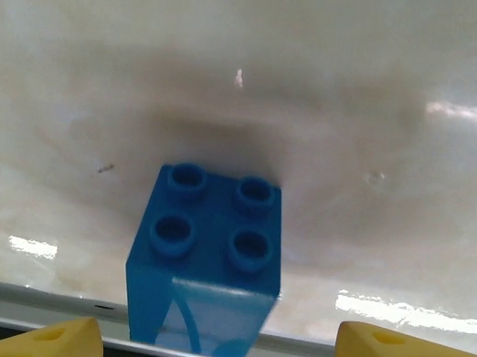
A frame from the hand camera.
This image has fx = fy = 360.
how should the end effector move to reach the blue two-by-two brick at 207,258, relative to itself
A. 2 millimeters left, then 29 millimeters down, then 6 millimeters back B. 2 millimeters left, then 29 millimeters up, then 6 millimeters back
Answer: B
